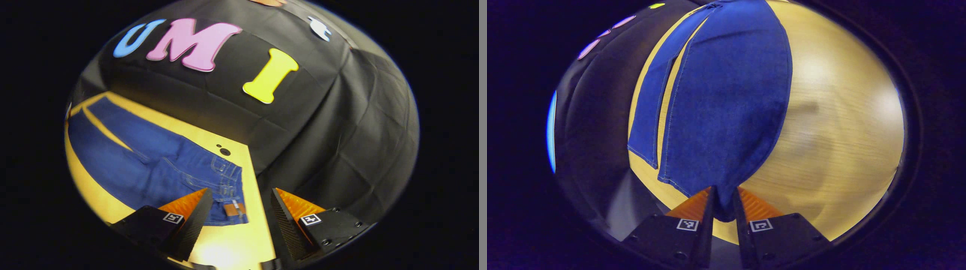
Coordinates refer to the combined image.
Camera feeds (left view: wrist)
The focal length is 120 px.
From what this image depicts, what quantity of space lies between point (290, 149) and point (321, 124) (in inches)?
11.08

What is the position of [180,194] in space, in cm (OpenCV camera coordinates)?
(-15.5, 16.8, 25.4)

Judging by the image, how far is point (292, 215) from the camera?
7.3cm

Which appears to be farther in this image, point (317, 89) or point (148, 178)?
point (317, 89)

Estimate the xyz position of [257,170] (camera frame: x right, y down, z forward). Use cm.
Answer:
(14.6, 30.8, 96.6)

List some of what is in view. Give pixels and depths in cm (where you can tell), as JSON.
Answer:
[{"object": "waist", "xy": [228, 188], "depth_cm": 36.6}, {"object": "wooden table", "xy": [232, 239]}, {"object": "jeans", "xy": [149, 165], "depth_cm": 27.2}]

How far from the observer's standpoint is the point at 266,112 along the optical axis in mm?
605

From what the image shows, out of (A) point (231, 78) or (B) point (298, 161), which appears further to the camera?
(B) point (298, 161)

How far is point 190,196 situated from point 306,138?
29.04 inches

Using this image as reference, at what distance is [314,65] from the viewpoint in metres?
0.426

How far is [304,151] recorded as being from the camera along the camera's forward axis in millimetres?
674

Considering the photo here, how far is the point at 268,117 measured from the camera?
626 millimetres

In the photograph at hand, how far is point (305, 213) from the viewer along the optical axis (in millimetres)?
72

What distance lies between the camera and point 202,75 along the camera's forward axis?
433 millimetres

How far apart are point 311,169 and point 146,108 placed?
3.443 feet

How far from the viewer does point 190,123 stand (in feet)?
2.000

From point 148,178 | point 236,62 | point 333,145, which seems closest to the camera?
point 148,178

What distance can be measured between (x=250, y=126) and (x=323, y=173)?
1.735 feet
